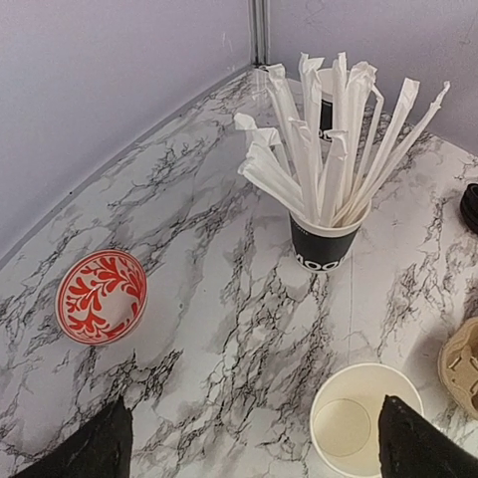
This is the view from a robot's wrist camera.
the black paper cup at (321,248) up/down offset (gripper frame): Down 0.058 meters
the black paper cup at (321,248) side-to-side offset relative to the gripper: Right 0.070 meters
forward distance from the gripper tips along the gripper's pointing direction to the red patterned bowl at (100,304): 0.251 meters
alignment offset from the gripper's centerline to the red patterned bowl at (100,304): Left 0.186 meters; down 0.135 meters
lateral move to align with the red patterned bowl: Left 0.186 meters
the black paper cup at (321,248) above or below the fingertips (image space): Above
